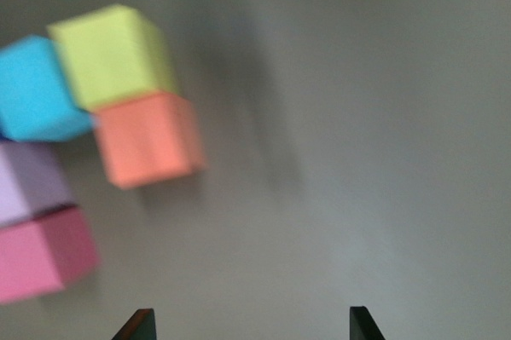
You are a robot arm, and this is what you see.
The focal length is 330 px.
Operator: If the image were spun half a turn in its own plane, would the orange block at pixel x=148, y=139 lie to the right or left of the light blue cube at pixel x=38, y=109?
Robot: Left.
Operator: Is the pixel column number of the light blue cube at pixel x=38, y=109 higher than that of the image's centre column?
Robot: No.
Operator: To nudge the orange block at pixel x=148, y=139 with the gripper, which way should the gripper head, left or right, from the camera's view?
Robot: Left.
Operator: Measuring distance in pixels from the image's bottom edge, which of the yellow cube at pixel x=113, y=51 or the orange block at pixel x=148, y=139 is farther?
Robot: The yellow cube.
